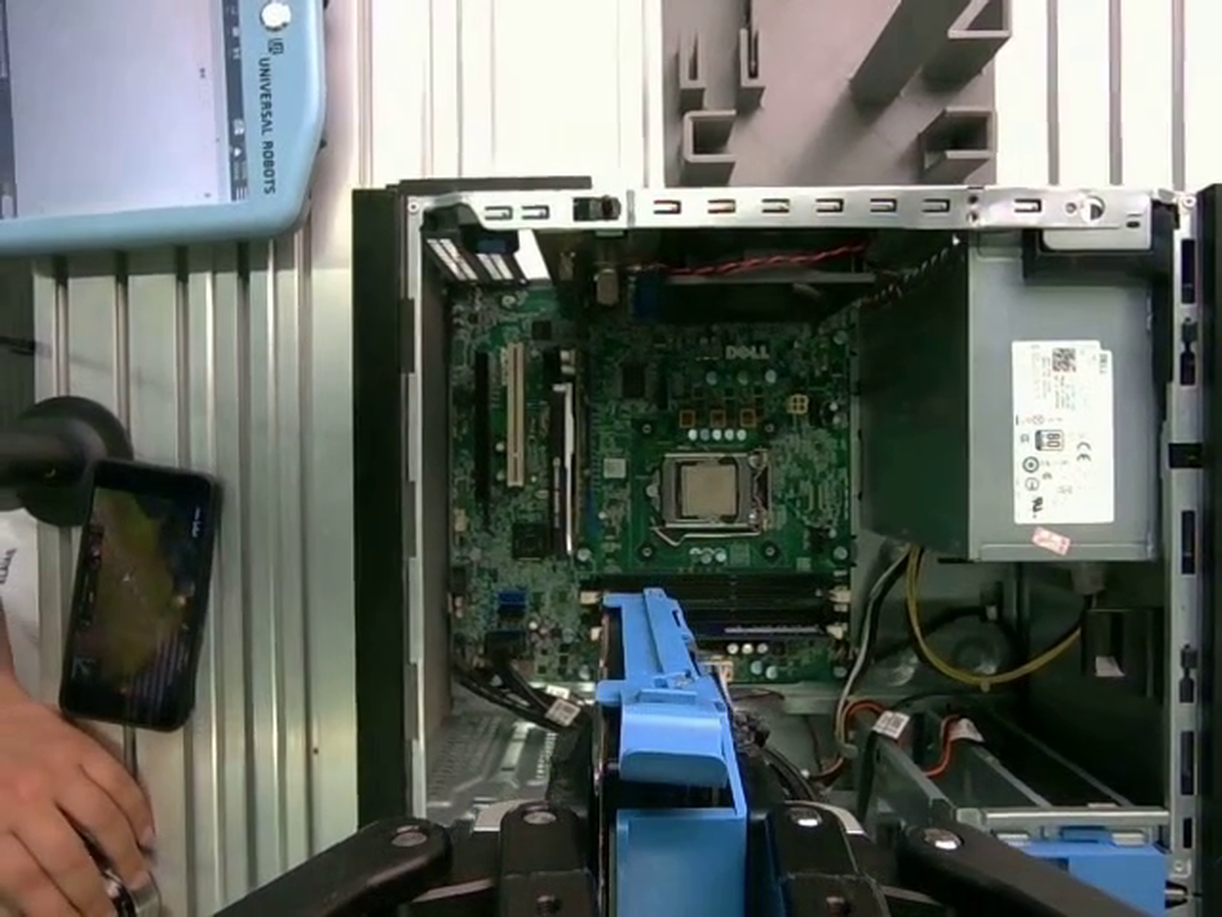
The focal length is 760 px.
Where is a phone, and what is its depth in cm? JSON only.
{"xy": [138, 616], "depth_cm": 46.9}
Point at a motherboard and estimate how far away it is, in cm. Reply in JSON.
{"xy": [631, 453], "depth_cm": 45.9}
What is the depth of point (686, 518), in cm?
45.5
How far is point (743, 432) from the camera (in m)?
0.45
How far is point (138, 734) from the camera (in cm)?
48.1
